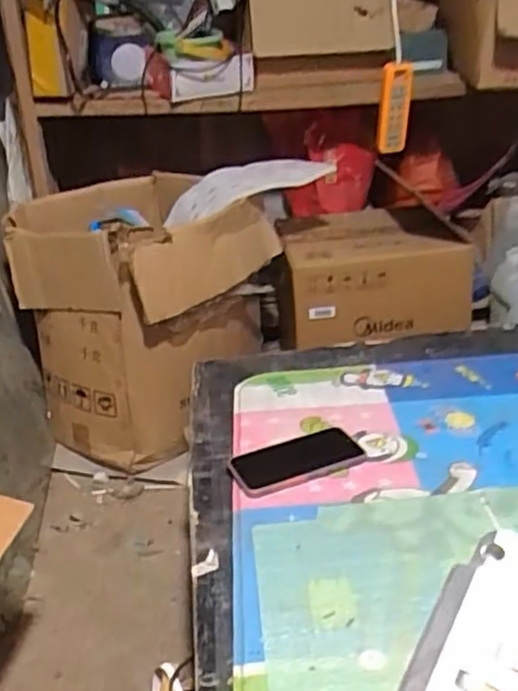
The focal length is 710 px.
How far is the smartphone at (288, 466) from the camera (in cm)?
84.8
